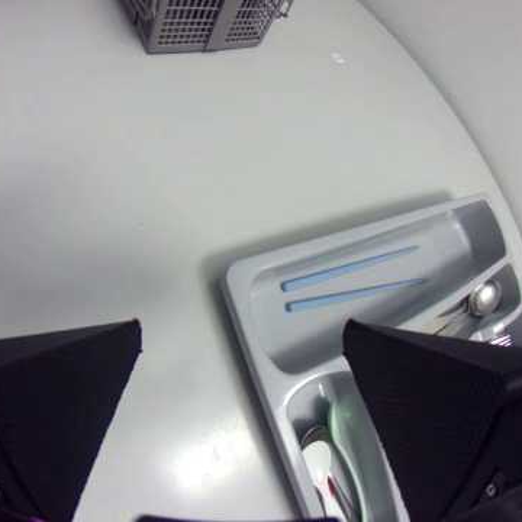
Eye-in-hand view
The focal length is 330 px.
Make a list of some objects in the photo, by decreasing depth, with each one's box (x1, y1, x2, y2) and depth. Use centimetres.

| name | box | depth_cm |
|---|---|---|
| metal spoon | [435, 278, 502, 335] | 32.1 |
| gray plastic basket | [122, 0, 293, 54] | 25.6 |
| white spoon | [302, 441, 347, 522] | 20.4 |
| metal spoon | [302, 426, 360, 522] | 20.2 |

